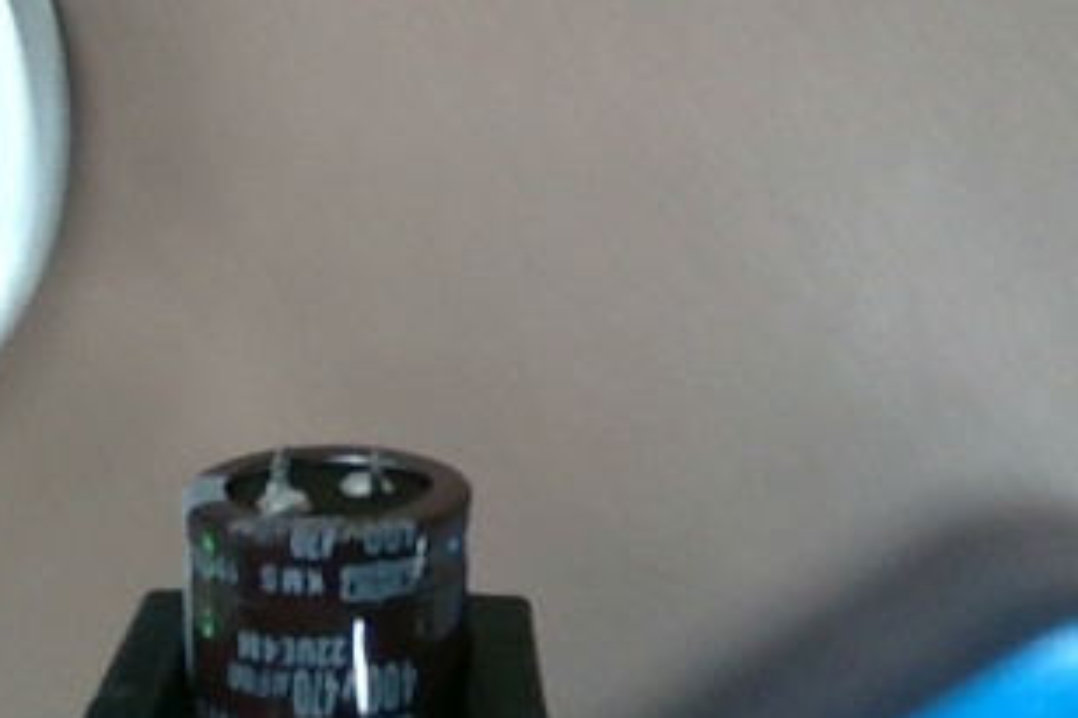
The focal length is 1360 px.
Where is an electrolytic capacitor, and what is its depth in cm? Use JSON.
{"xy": [320, 702], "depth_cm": 12.9}
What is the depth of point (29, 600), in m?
0.29
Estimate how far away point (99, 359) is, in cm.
27.9
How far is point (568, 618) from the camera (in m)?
0.29
